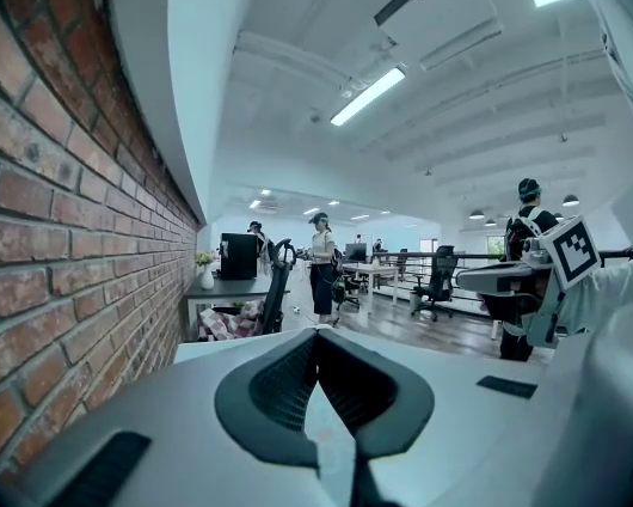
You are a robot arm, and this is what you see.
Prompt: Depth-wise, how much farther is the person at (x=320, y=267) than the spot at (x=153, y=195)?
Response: 1.62 m

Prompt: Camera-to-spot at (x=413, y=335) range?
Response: 2.08 m

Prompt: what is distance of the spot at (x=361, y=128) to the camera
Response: 2.87 m

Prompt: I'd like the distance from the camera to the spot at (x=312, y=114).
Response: 2.01 m

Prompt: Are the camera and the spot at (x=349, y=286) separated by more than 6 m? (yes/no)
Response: no

